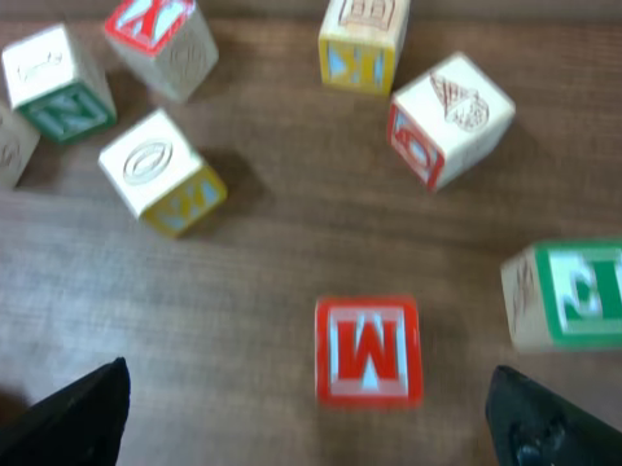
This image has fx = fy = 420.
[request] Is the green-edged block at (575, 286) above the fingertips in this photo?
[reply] Yes.
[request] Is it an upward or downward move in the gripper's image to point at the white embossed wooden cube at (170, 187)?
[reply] It's up.
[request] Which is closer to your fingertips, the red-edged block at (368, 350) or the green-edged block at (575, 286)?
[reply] My pick is the red-edged block.
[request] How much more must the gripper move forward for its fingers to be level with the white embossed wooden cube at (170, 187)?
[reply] The white embossed wooden cube at (170, 187): 6.6 cm.
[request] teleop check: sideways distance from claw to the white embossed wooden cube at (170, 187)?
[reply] For the white embossed wooden cube at (170, 187): 4.8 cm left.
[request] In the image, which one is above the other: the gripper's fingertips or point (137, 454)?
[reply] The gripper's fingertips appear above point (137, 454) in the image.
